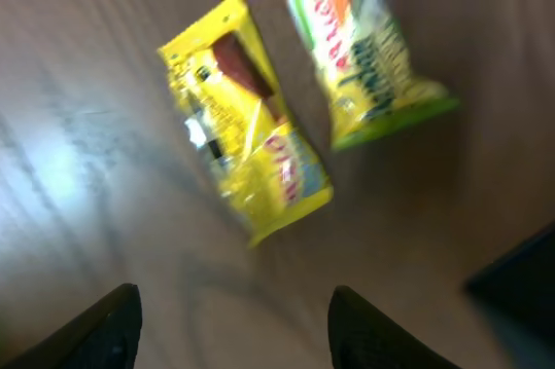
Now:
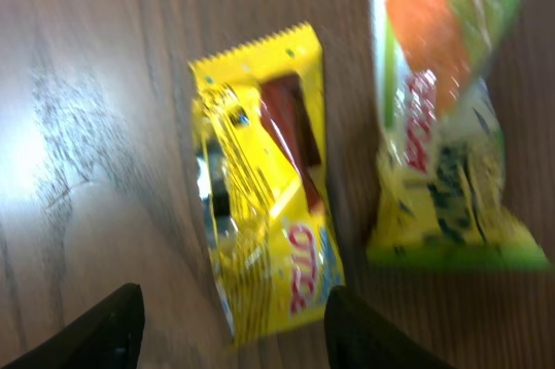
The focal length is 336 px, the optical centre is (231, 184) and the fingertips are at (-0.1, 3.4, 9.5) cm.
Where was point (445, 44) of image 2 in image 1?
out of view
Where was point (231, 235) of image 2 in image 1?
[230, 167]
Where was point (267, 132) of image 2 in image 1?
[226, 78]
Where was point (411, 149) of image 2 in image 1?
[335, 56]
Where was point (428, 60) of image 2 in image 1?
out of view
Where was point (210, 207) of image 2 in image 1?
[209, 152]
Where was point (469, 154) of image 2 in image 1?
[375, 42]
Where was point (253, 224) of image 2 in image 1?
[241, 150]
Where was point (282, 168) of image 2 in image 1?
[246, 99]
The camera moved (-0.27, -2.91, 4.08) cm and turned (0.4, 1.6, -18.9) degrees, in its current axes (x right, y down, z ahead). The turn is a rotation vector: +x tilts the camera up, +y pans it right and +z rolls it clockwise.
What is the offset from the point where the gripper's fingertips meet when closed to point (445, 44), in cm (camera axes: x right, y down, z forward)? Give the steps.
Same point in image 1: out of view, so can't triangulate
Depth by eye ≈ 11.0 cm
Right of the camera = (x - centre x) × depth / focal length = (445 - 231) × 11.0 / 336 = 7.0 cm
Down from the camera = (y - centre y) × depth / focal length = (44 - 184) × 11.0 / 336 = -4.6 cm
Offset = (right, down, depth) - fingertips = (7.0, -4.6, 11.0) - (-0.1, 3.4, 9.5) = (7.1, -8.0, 1.5) cm
Between the fingers? no
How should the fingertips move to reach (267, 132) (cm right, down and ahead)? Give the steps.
Same point in image 1: (226, 78)
Lens distortion: small
Corrected for the turn = (226, 78) rotated by (-0.4, -1.6, 18.9) degrees = (251, 83)
Disparity in y = 83 - 132 = -49 px
Pixels from centre = 83 - 184 = -101 px
Depth = (focal length × move down - pixels from centre × move ahead) / disparity = (336 × (-2.91) - (-101) × 4.08) / (-49) = (-977.76 - (-412.08)) / (-49) = -565.68 / (-49) = 11.5 cm
Right of the camera = (x - centre x) × depth / focal length = (267 - 231) × 11.5 / 336 = 1.2 cm
Down from the camera = (y - centre y) × depth / focal length = (132 - 184) × 11.5 / 336 = -1.8 cm
Offset = (right, down, depth) - fingertips = (1.2, -1.8, 11.5) - (-0.1, 3.4, 9.5) = (1.3, -5.2, 2.0) cm
Between the fingers? no
